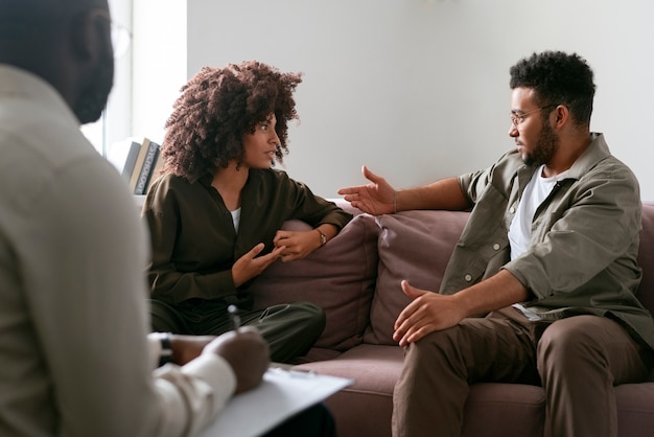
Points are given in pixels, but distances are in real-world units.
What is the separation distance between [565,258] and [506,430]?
17.8 inches

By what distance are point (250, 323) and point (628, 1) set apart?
6.04 feet

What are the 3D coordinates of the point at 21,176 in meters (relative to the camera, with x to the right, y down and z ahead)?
(-0.30, -0.04, 0.83)

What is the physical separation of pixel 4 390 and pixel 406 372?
49.7 inches

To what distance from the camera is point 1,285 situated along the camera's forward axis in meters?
0.83

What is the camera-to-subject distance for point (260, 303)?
8.60 feet

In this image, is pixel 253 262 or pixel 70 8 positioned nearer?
pixel 70 8

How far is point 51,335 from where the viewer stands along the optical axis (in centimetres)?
83

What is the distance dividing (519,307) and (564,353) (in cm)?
40

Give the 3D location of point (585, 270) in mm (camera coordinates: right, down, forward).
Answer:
(656, 131, 2125)

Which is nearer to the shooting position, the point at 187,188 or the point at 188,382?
the point at 188,382

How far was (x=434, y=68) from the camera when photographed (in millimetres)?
3336

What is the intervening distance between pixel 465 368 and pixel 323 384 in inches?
39.0

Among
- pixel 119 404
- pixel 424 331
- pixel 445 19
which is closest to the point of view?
pixel 119 404

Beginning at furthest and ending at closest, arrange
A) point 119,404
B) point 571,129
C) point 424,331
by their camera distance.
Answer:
point 571,129 > point 424,331 > point 119,404

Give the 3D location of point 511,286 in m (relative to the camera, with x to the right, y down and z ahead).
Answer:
(0.46, 0.17, 2.08)

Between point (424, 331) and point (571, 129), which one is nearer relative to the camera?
point (424, 331)

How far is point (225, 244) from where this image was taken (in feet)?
8.30

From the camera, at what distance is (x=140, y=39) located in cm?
372

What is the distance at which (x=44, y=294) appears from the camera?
82 centimetres

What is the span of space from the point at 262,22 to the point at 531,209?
4.98ft

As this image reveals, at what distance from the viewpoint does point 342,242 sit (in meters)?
2.68

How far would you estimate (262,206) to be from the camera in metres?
2.63
